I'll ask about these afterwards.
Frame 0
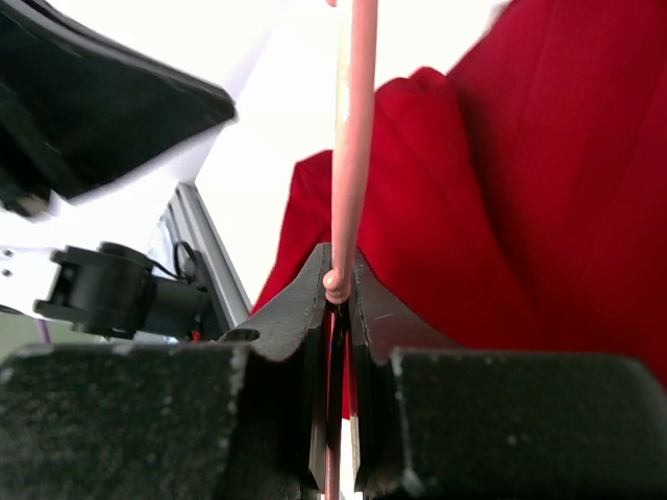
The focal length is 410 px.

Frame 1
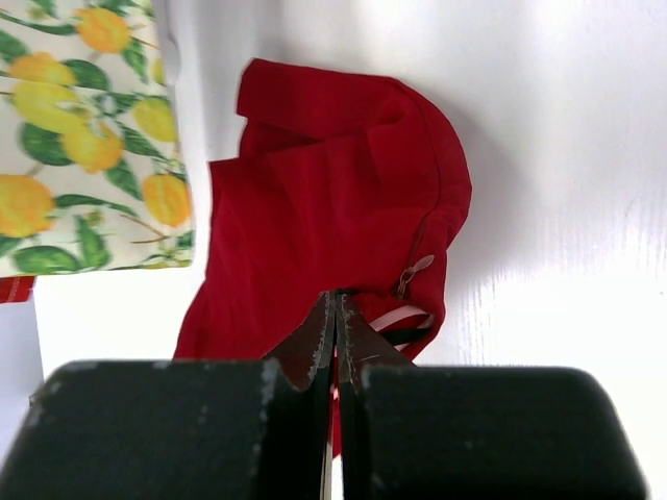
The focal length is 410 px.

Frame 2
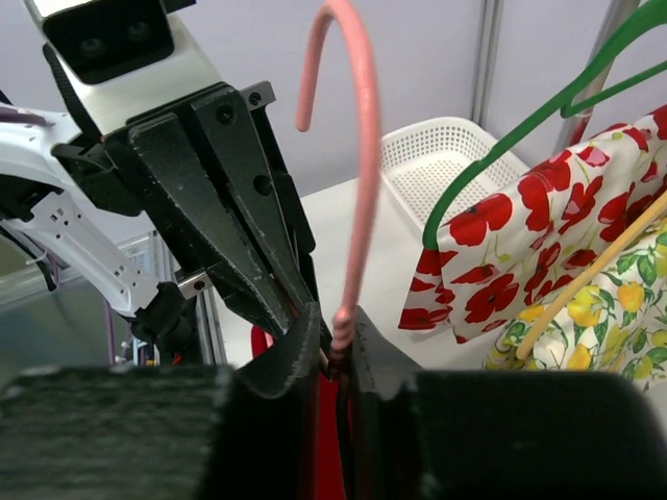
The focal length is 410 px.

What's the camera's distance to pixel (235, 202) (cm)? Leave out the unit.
17.6
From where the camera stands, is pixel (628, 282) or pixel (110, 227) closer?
pixel (628, 282)
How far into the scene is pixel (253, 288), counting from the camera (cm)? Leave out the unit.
17.7
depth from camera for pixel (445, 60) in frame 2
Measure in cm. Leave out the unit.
83.2
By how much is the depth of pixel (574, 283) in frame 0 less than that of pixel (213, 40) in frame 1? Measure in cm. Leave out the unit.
26.9
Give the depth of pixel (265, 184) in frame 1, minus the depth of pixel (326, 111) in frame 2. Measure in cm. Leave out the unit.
-44.2
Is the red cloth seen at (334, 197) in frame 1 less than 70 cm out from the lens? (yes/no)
Yes
